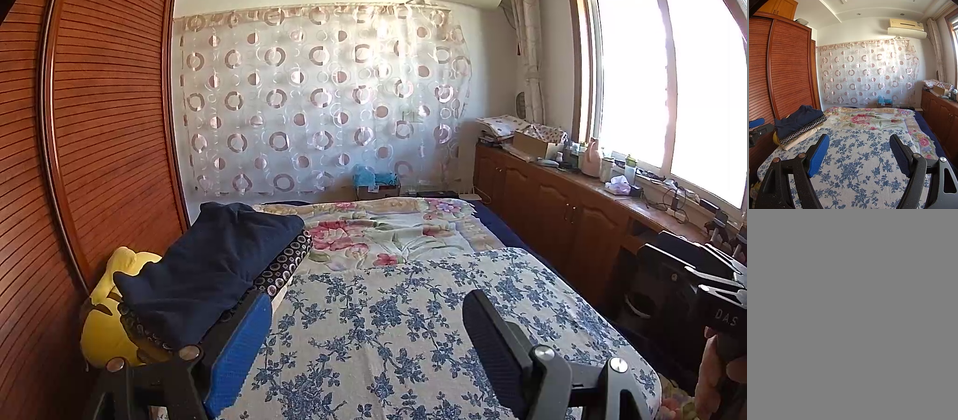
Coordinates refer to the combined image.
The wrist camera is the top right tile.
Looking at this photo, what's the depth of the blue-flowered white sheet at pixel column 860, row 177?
The camera is 8.9 inches from the blue-flowered white sheet at pixel column 860, row 177.
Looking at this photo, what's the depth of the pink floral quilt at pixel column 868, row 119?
The camera is 47.5 inches from the pink floral quilt at pixel column 868, row 119.
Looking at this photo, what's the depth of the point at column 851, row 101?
The camera is 91.5 inches from the point at column 851, row 101.
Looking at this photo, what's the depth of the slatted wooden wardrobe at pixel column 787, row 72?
The camera is 34.0 inches from the slatted wooden wardrobe at pixel column 787, row 72.
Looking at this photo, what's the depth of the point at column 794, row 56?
The camera is 36.0 inches from the point at column 794, row 56.
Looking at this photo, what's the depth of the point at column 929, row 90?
The camera is 62.0 inches from the point at column 929, row 90.
